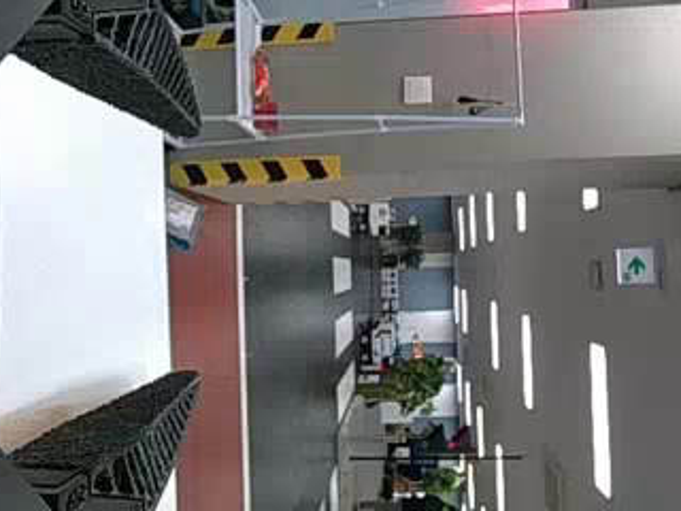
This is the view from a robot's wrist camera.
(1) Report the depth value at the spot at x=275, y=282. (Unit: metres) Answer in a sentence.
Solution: The spot at x=275, y=282 lies at roughly 3.92 m from the camera.
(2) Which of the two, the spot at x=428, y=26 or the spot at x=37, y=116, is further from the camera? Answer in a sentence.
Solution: Ranking the spot at x=428, y=26 and the spot at x=37, y=116 by depth, the farther comes out as the spot at x=428, y=26.
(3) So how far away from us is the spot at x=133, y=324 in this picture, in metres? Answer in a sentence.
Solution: The estimated depth of the spot at x=133, y=324 from the camera is 0.50 m.
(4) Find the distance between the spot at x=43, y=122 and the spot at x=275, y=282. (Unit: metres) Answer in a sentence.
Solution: The Euclidean distance from the spot at x=43, y=122 to the spot at x=275, y=282 measures 3.55 m.
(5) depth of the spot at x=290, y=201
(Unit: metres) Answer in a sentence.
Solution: In camera coordinates, the spot at x=290, y=201 has a depth of 2.79 m.
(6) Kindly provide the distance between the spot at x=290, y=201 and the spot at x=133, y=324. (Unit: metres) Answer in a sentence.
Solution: Measured in 3D, the distance from the spot at x=290, y=201 to the spot at x=133, y=324 is 2.32 m.
